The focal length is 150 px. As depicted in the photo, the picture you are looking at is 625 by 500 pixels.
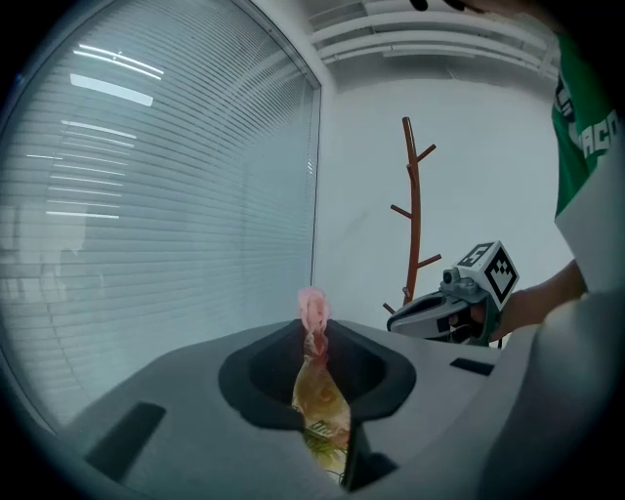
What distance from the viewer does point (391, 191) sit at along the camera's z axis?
0.691 meters

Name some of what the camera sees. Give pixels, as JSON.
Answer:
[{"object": "pink bud", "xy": [312, 309]}]

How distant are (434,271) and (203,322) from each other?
97.8 centimetres

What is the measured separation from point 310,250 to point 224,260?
0.469 m

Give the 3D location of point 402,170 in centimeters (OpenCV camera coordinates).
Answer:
(49.0, -42.1, 66.8)

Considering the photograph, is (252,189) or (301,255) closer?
(252,189)

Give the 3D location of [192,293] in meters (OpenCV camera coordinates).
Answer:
(-0.294, 0.112, 0.297)

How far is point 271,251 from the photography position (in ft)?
1.768

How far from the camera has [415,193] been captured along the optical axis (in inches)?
17.50

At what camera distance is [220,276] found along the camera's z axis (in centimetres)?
36.5

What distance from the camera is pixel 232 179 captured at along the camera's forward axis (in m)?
0.376

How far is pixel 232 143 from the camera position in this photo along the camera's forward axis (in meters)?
0.354

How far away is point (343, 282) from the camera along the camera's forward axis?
30.08 inches

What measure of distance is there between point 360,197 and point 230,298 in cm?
73.7

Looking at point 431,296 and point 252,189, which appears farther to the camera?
point 252,189

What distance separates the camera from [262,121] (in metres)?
0.430

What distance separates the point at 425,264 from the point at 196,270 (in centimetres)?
68.4

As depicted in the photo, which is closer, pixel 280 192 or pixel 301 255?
pixel 280 192
